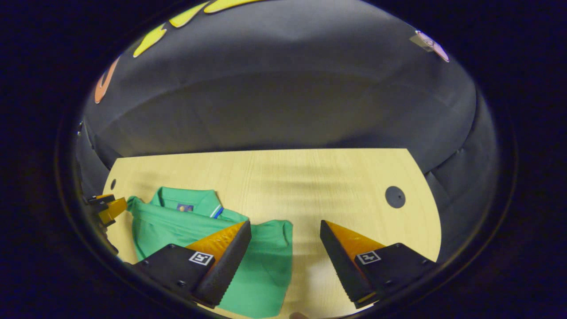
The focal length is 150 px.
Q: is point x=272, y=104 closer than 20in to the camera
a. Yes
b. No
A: a. Yes
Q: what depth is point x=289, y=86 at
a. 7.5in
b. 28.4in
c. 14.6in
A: a. 7.5in
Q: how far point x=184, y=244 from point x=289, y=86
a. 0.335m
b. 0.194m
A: a. 0.335m
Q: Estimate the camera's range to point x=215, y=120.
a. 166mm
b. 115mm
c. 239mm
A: c. 239mm
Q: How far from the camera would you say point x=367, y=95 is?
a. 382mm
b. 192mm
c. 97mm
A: b. 192mm
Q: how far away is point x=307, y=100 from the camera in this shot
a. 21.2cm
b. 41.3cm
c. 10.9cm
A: a. 21.2cm
